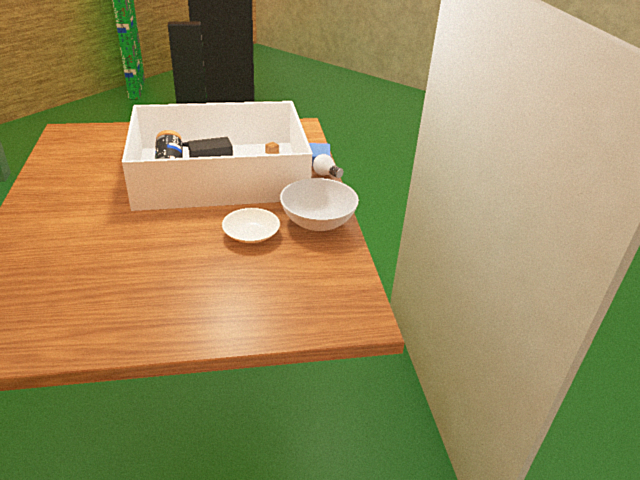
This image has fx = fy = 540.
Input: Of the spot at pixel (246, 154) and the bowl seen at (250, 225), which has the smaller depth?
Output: the bowl seen at (250, 225)
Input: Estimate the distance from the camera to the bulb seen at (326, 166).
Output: about 1.32 m
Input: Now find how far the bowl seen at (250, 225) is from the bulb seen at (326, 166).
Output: about 0.28 m
